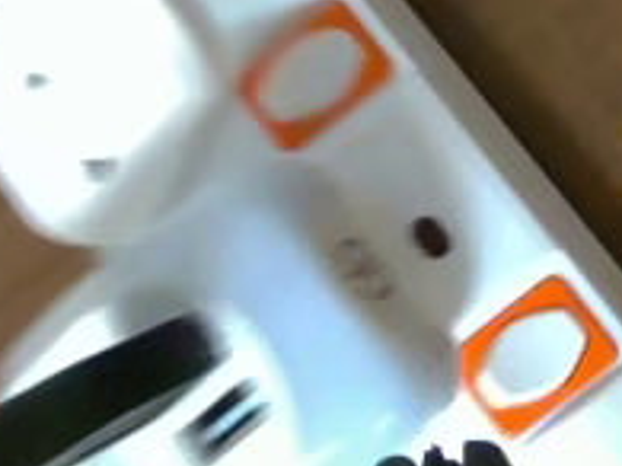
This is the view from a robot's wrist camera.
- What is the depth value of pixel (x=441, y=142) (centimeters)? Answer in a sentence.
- From where the picture was taken, pixel (x=441, y=142) is about 15.0 cm away.
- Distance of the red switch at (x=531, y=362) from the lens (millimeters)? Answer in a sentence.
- The depth of the red switch at (x=531, y=362) is 149 mm.
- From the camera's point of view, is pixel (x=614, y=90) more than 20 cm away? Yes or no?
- No.
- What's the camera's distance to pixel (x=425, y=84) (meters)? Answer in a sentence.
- The z-distance from the camera to pixel (x=425, y=84) is 0.151 m.
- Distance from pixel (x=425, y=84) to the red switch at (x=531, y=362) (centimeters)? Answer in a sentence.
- A string stretched from the red switch at (x=531, y=362) to pixel (x=425, y=84) would measure 4.3 cm.
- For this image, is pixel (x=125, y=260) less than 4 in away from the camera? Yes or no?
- No.
